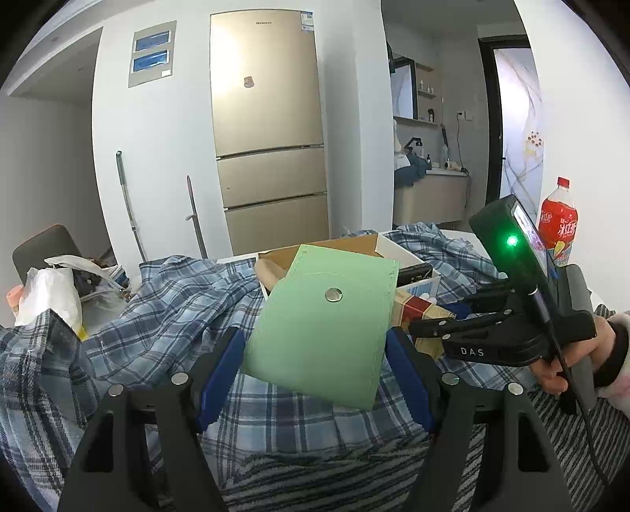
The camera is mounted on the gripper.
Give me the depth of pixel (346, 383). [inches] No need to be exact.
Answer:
4 inches.
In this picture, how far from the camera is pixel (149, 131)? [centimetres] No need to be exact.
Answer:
111 centimetres.
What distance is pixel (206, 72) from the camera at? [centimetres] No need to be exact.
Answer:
107 centimetres.
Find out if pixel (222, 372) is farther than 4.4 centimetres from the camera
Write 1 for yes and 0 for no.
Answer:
1
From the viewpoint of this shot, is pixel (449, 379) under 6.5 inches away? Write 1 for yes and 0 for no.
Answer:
1
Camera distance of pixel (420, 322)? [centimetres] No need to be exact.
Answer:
21 centimetres.
